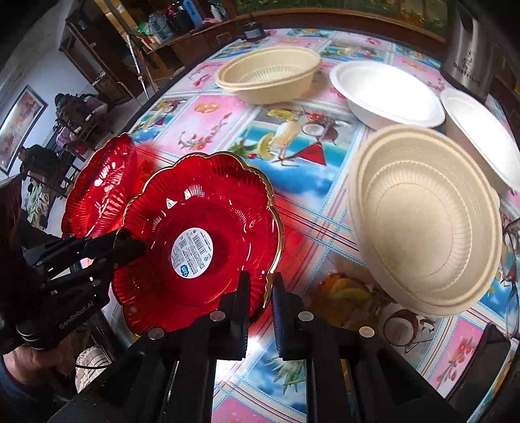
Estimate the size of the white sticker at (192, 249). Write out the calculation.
Actual span: about 4.5 cm
Opposite edges: (182, 277), (201, 228)
Apparent span = sqrt((201 - 182)^2 + (277 - 228)^2) = 53 px
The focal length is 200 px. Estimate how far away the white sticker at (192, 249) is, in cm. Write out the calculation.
Depth = focal length * actual span / apparent span = 200 * 4.5 / 53 = 17.0 cm
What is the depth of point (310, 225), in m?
0.162
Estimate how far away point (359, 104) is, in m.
0.137
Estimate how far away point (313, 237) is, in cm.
15.7
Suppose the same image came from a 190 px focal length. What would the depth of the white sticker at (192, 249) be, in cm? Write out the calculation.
Depth = focal length * actual span / apparent span = 190 * 4.5 / 53 = 16.1 cm
